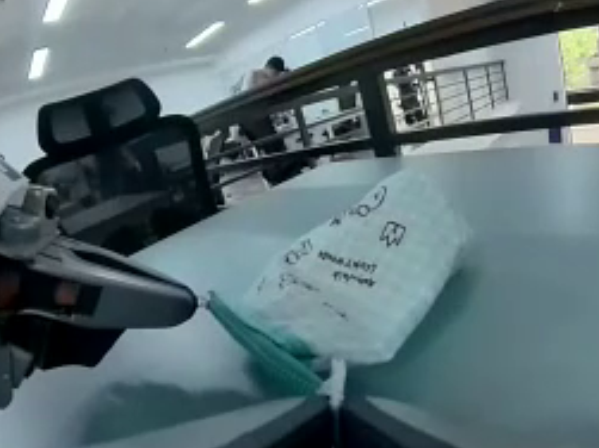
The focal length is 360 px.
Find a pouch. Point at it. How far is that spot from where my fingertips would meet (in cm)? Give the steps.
Where the fingertips would meet: pixel (312, 389), depth ≈ 10.7 cm
Pouch: pixel (366, 258), depth ≈ 22.2 cm
Ahead = object depth - fingertip depth = 22.2 - 10.7 = 11.5 cm
Right of the fingertips ≈ 2.6 cm
Down from the fingertips ≈ -2.9 cm
Distance = √(ahead² + right² + down²) = √(11.5² + 2.6² + (-2.9)²) = 12.1 cm
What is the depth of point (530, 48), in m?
5.603
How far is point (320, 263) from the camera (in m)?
0.228
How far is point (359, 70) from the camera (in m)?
0.821
